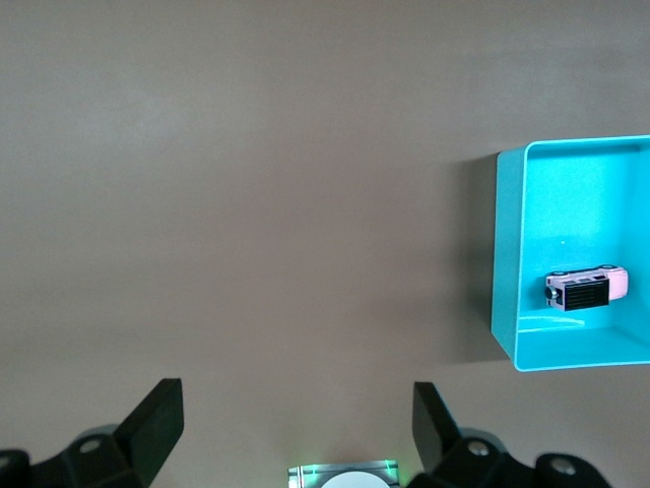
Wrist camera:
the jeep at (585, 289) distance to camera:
594 millimetres
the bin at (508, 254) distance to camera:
558 millimetres
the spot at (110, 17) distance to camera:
537 millimetres
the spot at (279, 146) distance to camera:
580 millimetres
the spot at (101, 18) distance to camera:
537 millimetres
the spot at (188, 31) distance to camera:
543 millimetres
